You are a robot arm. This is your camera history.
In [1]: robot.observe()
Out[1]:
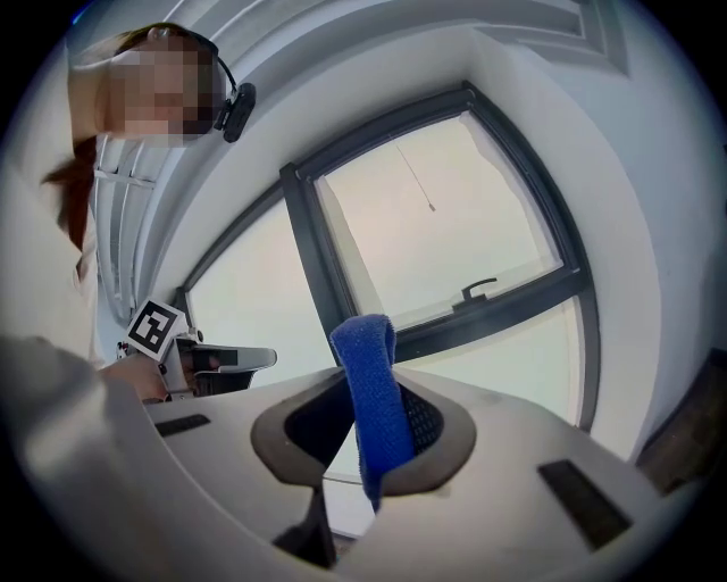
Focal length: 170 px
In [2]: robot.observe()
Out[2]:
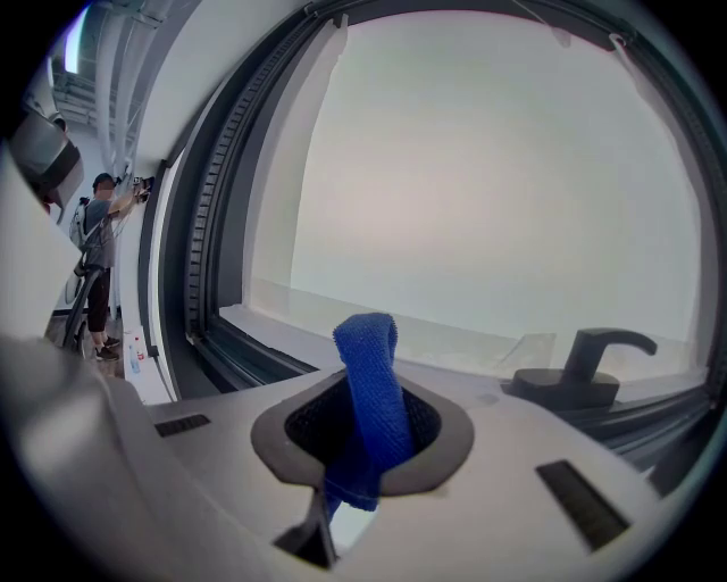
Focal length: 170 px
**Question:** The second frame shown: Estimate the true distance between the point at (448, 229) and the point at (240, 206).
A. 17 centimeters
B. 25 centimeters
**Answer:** B.

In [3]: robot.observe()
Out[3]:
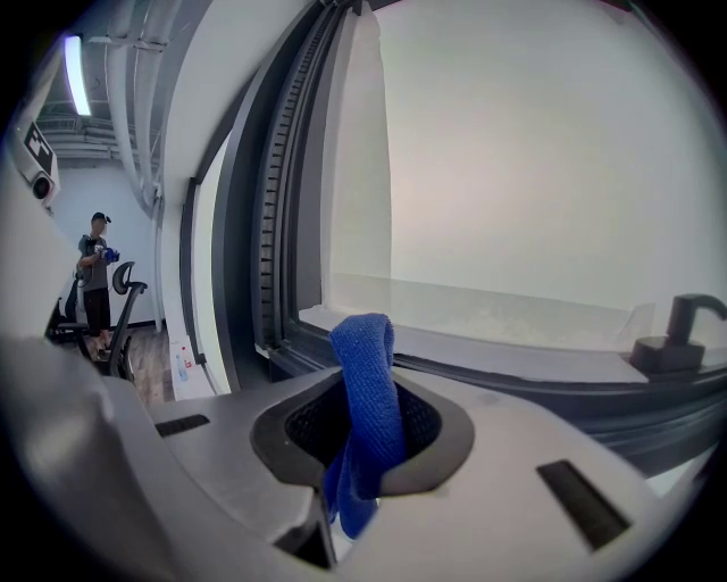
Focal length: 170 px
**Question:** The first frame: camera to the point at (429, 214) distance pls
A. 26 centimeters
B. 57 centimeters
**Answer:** B.

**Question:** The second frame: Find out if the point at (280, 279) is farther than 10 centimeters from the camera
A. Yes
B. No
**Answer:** A.

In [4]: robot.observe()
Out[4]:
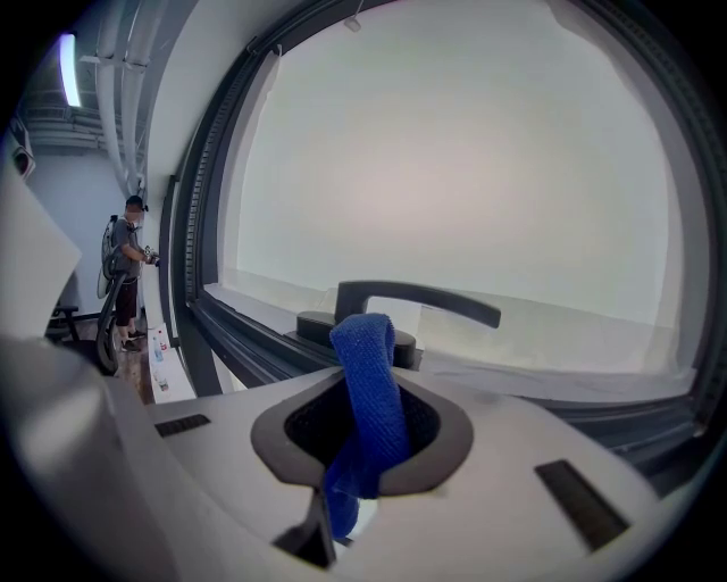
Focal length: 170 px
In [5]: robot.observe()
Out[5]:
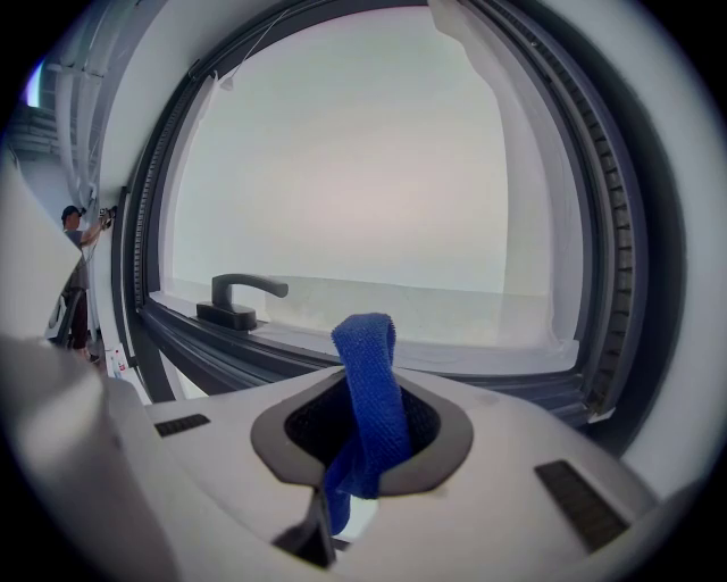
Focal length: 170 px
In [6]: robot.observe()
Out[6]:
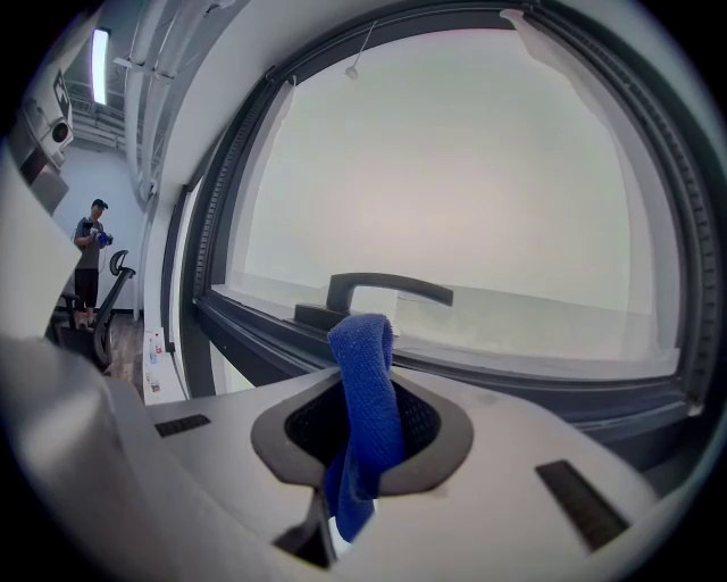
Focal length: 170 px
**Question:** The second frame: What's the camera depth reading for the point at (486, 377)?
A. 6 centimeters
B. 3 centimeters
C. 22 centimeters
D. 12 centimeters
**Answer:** D.

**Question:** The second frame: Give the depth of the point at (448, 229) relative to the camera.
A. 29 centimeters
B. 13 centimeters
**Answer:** B.

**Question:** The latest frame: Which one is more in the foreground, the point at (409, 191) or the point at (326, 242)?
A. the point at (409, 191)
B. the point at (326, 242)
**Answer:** A.

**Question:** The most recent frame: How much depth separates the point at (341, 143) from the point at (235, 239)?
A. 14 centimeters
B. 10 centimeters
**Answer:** A.

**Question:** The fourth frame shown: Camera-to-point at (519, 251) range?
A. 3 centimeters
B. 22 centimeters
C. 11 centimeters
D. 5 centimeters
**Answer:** C.

